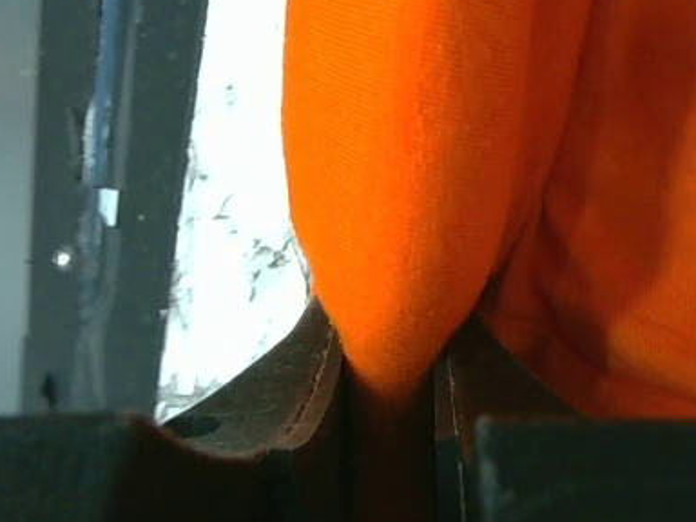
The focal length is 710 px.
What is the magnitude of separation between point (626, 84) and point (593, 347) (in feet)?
0.151

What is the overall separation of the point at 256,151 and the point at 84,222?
0.129 meters

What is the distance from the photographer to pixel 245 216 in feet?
0.736

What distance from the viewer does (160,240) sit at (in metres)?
0.269

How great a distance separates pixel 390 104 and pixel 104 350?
0.259 meters

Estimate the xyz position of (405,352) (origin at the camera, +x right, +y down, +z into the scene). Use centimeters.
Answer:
(0.8, 1.3, 10.3)

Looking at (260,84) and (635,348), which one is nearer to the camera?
(635,348)

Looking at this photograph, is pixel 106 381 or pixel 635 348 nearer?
pixel 635 348

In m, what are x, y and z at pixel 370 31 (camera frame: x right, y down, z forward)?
(0.003, -0.030, 0.093)

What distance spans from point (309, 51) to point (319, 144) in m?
0.014

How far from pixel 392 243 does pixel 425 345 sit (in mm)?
16

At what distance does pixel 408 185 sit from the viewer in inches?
3.72

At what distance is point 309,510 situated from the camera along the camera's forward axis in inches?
2.68

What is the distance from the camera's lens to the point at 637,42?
109 mm

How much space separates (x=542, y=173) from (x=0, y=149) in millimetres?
334

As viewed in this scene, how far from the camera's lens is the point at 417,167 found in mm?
93

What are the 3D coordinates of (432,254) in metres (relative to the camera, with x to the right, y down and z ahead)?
(0.012, -0.001, 0.097)

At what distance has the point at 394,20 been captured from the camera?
90 mm

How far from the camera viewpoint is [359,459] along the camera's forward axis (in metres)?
0.107

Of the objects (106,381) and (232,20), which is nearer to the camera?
(232,20)

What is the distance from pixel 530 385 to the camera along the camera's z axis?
0.291 ft

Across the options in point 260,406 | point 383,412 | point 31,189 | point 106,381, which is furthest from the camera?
point 31,189

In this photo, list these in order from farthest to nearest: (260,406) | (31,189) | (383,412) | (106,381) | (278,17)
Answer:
(31,189)
(106,381)
(278,17)
(383,412)
(260,406)
